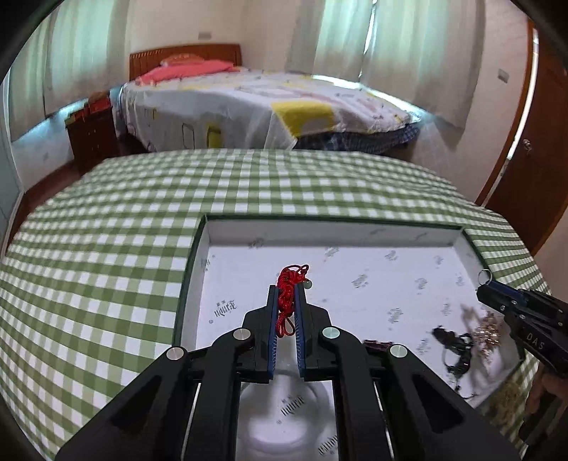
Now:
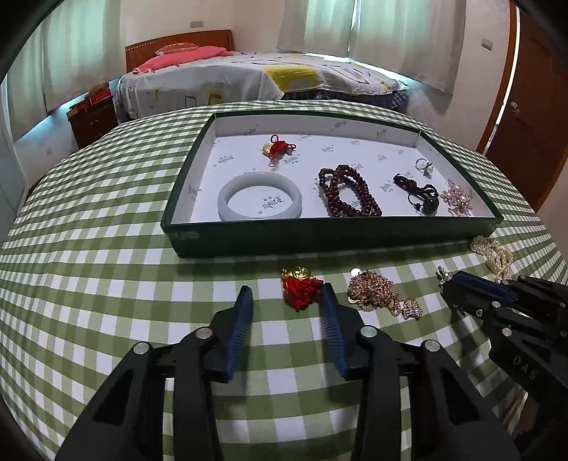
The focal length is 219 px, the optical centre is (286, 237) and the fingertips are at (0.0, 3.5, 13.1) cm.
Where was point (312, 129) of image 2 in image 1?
[340, 238]
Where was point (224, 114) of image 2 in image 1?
[219, 214]
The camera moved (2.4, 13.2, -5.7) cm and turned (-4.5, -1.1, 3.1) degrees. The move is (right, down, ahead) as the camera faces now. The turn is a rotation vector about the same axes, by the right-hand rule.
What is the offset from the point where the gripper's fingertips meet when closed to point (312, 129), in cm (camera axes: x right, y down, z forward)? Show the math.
Same point in image 1: (340, 238)
Lens distortion: too large to triangulate
Estimated depth: about 27.8 cm
Right of the camera: about 3.6 cm
Down from the camera: about -15.1 cm
Offset = (right, down, depth) - fingertips = (3.6, -15.1, 27.8) - (0.0, 3.5, 13.1) = (3.6, -18.6, 14.7) cm
Between the fingers? no
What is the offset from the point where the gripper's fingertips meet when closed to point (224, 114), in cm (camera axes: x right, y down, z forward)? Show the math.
Same point in image 1: (219, 214)
Lens distortion: too large to triangulate
Estimated depth: about 24.7 cm
Right of the camera: about -8.3 cm
Down from the camera: about -16.3 cm
Offset = (right, down, depth) - fingertips = (-8.3, -16.3, 24.7) - (0.0, 3.5, 13.1) = (-8.3, -19.8, 11.6) cm
Between the fingers? no
